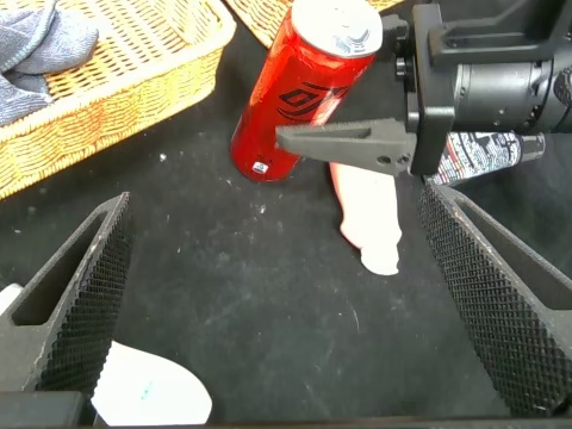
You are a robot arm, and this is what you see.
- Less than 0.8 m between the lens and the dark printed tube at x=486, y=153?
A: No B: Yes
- B
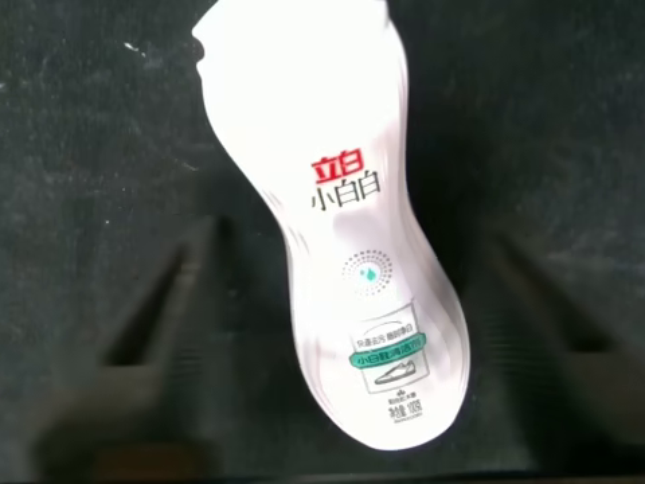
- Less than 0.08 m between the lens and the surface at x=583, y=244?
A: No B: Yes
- A
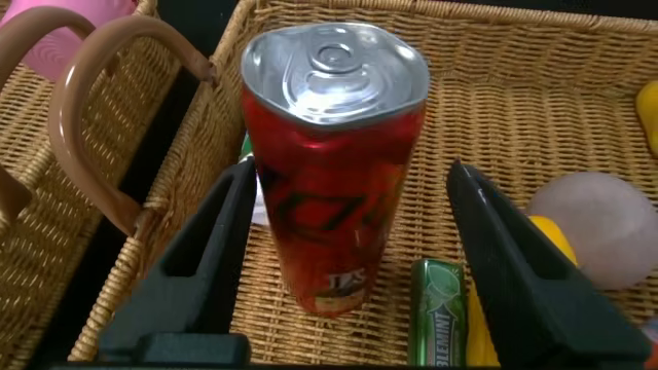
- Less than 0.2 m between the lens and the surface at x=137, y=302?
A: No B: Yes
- B
